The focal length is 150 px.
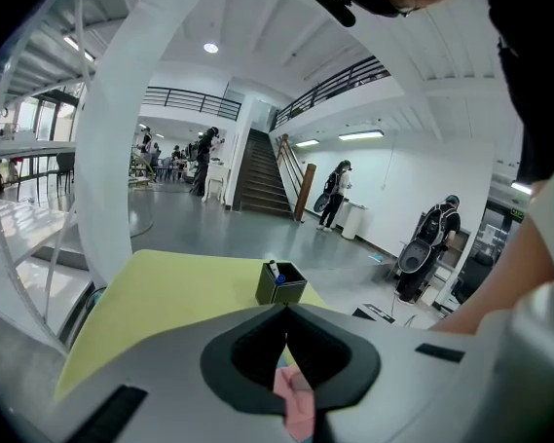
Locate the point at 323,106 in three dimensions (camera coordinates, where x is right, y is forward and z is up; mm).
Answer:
(967, 2654, 2477)

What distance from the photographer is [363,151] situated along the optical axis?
3.06m

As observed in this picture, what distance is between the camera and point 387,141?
253.4 centimetres

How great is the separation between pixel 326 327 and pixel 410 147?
11.773 feet

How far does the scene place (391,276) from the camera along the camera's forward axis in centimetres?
210.1

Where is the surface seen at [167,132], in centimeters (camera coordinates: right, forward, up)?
(-446.3, 485.1, 367.0)

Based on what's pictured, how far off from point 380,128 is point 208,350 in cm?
390.7

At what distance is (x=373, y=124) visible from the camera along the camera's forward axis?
246.5 cm

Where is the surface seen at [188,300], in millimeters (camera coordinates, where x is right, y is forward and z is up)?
(-222, 309, -192)

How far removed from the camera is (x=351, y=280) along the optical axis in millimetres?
1693

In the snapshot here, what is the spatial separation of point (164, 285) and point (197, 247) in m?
1.00

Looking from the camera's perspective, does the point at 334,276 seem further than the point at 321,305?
Yes

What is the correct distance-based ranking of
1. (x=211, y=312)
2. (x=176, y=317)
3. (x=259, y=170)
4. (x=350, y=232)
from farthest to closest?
(x=259, y=170) → (x=350, y=232) → (x=211, y=312) → (x=176, y=317)

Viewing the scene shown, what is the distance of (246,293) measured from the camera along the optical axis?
0.39 m

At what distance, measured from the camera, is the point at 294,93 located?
5090 mm

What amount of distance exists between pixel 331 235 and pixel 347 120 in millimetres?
2503

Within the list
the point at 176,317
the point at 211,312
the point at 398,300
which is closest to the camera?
the point at 176,317

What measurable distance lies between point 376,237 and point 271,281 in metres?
3.16

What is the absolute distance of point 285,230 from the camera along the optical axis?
2.36 metres

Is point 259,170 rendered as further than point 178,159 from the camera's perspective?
No

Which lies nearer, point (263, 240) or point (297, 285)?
point (297, 285)

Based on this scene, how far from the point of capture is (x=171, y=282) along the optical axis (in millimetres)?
340

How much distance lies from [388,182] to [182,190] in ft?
14.99
